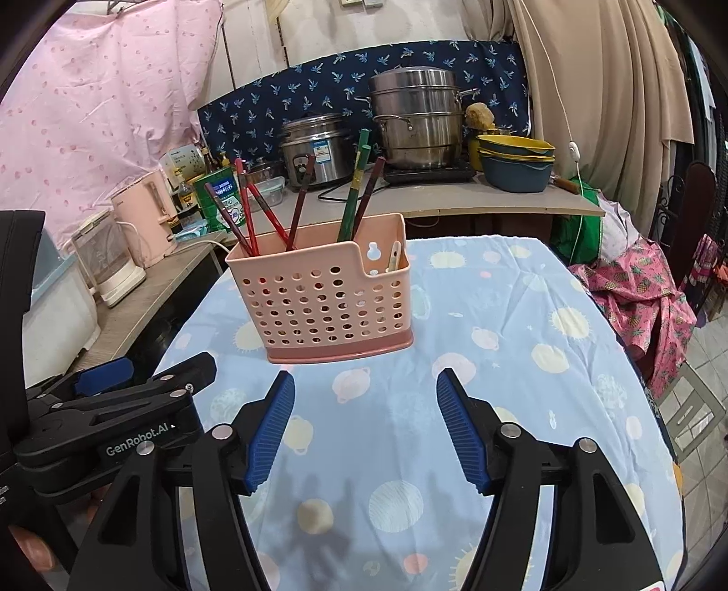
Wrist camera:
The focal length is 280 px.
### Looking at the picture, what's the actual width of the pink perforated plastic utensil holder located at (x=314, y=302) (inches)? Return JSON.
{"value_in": 7.0}

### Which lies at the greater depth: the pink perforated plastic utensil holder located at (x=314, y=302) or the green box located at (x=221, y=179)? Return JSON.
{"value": "green box"}

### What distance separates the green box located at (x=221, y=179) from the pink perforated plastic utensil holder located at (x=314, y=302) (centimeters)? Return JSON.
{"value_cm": 61.4}

